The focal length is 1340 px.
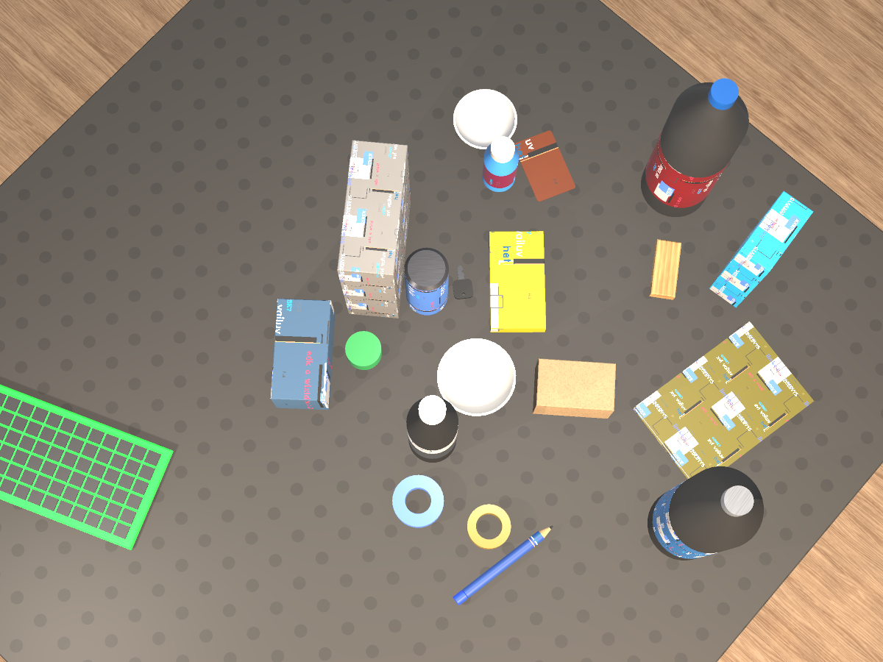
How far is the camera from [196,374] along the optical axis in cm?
169.2

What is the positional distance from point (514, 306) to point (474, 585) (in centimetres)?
34.9

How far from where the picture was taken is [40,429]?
5.442ft

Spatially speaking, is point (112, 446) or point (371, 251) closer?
point (371, 251)

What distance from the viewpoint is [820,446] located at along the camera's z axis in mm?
1676

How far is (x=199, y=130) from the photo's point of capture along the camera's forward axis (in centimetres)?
176.3

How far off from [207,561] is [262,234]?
0.421m

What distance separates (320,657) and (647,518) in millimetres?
433

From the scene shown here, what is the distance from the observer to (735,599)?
5.363 feet

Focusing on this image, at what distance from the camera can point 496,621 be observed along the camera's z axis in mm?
1627

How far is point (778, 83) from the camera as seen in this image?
2768 millimetres

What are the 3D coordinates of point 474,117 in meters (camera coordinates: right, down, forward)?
(0.043, -0.281, 1.765)

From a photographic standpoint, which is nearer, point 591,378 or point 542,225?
point 591,378

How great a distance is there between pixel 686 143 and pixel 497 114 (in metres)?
0.331

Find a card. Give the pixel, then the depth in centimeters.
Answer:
(544, 165), 175.4 centimeters

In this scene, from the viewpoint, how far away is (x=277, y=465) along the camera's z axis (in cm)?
166.7

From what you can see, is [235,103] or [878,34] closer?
[235,103]

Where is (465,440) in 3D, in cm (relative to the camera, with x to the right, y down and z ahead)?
(3.0, 13.7, 167.5)
